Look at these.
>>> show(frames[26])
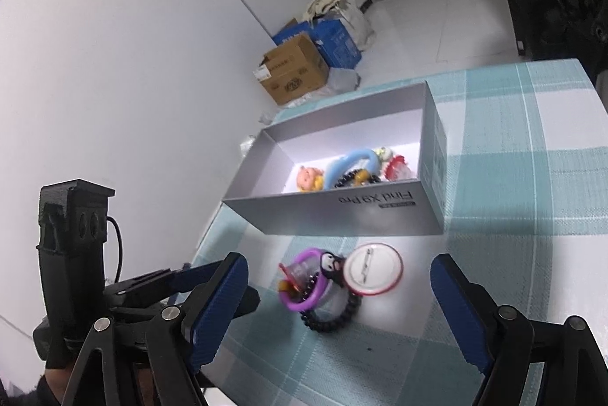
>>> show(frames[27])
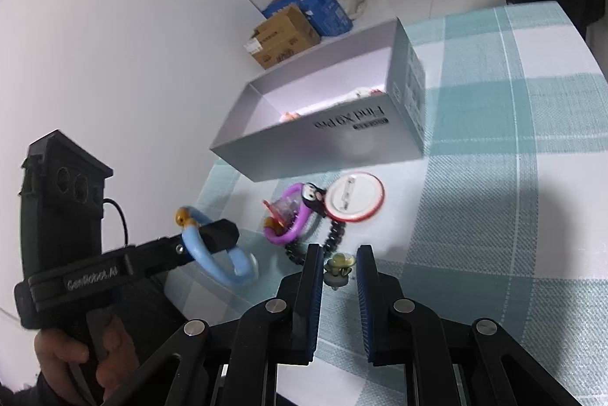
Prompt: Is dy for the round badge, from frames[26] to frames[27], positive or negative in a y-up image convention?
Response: positive

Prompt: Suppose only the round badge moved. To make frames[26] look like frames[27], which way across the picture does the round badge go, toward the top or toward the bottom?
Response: toward the top

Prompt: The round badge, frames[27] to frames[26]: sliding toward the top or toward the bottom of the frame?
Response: toward the bottom

